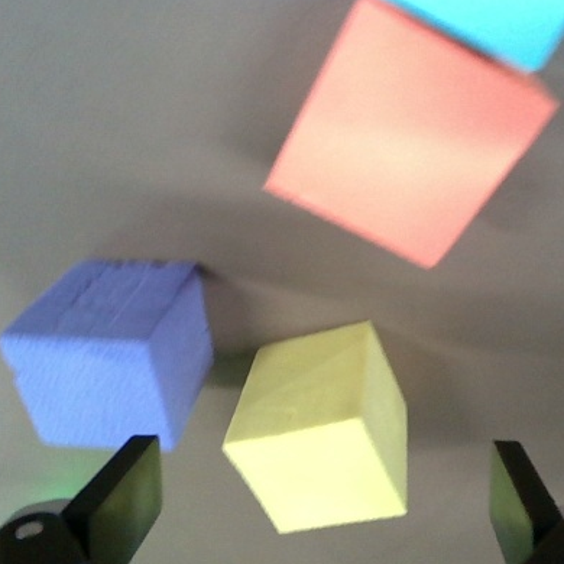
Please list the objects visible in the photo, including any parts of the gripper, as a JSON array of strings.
["pinkish-red block", "light blue block", "purplish-blue block", "yellow block", "left gripper finger", "right gripper finger"]
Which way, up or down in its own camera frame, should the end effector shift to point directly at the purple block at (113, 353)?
Up.
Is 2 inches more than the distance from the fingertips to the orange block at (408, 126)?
No.
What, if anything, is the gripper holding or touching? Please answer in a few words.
Nothing appears to be held.
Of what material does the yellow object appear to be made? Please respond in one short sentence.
The yellow object appears to be made of painted wood or a similar rigid material.
